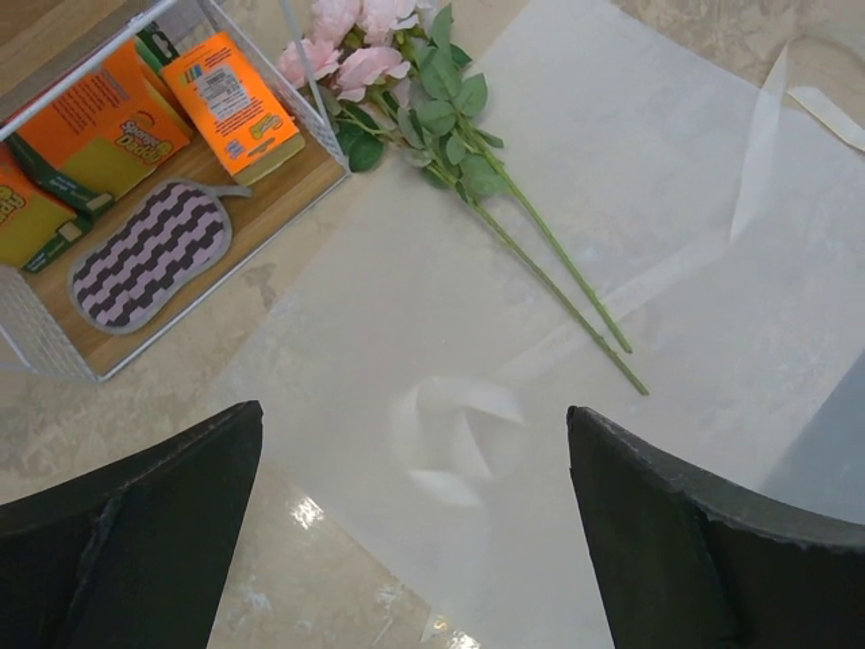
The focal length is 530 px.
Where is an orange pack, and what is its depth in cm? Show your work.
Location: (214, 81)
Edge pixels: (192, 48), (273, 167)
Apparent size = √((273 − 192)² + (167 − 48)²) = 144 px
Actual size ≈ 12.7 cm
Distance from the camera = focal length × actual size / apparent size = 530 × 12.7 / 144 = 46.7 cm
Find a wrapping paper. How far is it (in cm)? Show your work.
Location: (415, 372)
Edge pixels: (397, 574), (779, 99)
Apparent size = √((779 − 397)² + (574 − 99)²) = 610 px
Actual size ≈ 57.1 cm
Distance from the camera = focal length × actual size / apparent size = 530 × 57.1 / 610 = 49.6 cm
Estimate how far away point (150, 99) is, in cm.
43.8
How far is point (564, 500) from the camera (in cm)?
44.3
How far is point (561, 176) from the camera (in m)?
0.502
